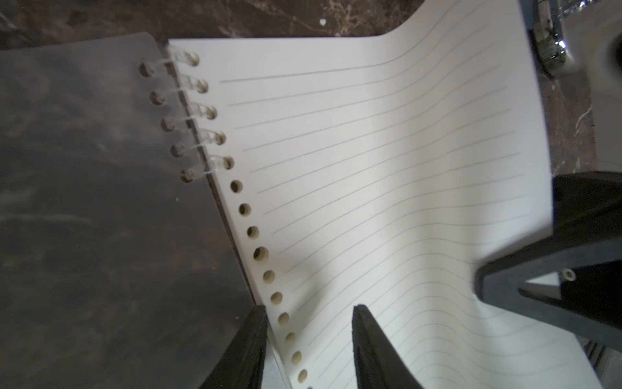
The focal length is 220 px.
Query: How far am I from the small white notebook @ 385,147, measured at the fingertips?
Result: 0.092 meters
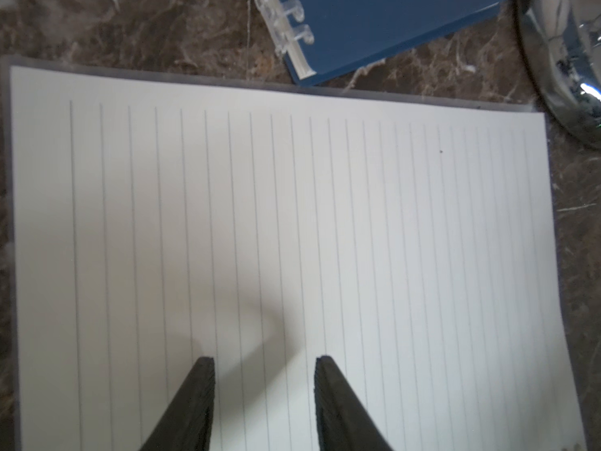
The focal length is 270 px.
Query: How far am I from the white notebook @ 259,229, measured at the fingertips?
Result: 0.049 meters
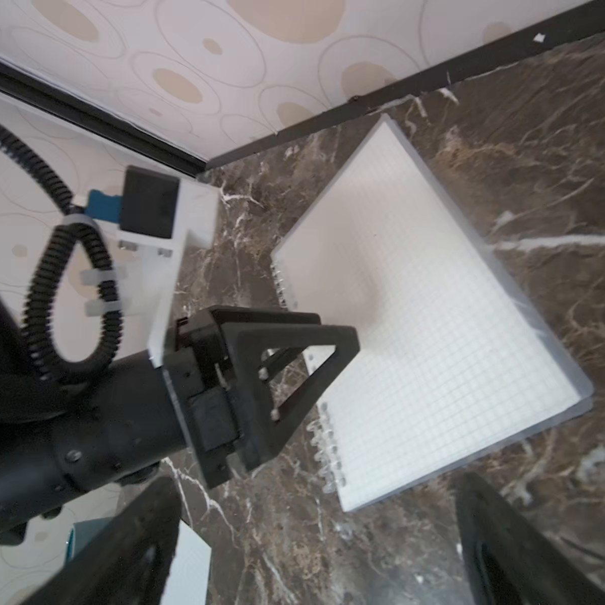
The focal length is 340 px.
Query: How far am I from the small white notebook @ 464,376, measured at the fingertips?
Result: 0.114 meters
